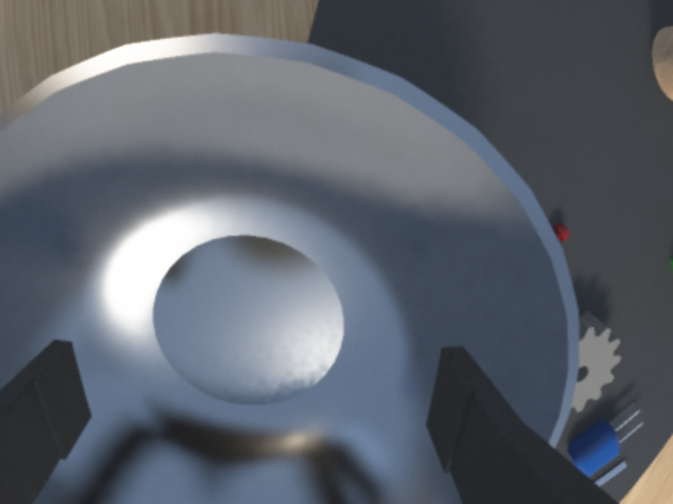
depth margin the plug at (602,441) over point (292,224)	3.7 cm.
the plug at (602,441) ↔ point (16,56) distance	29.5 cm.
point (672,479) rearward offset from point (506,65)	9.4 cm.
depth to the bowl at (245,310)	13.8 cm.
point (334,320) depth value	14.1 cm.
